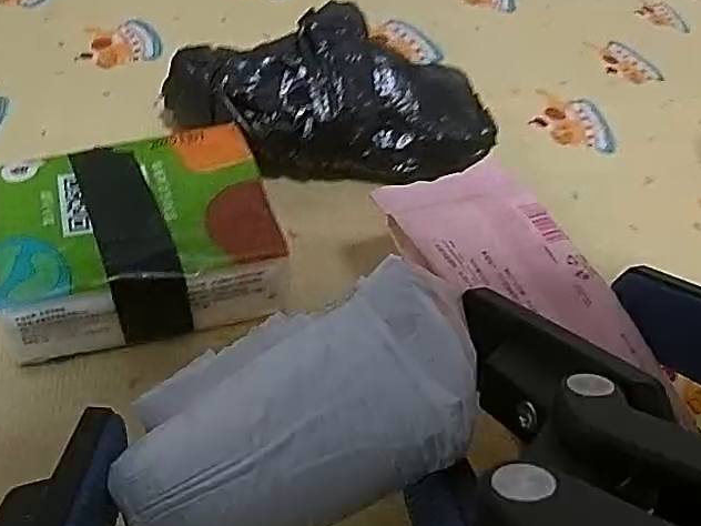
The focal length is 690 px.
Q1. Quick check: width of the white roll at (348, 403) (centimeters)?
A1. 2.9 cm

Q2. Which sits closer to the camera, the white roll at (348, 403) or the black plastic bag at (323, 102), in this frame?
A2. The white roll

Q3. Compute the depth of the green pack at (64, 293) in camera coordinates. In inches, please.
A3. 5.9 in

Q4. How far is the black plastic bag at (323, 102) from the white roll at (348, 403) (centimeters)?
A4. 11.4 cm

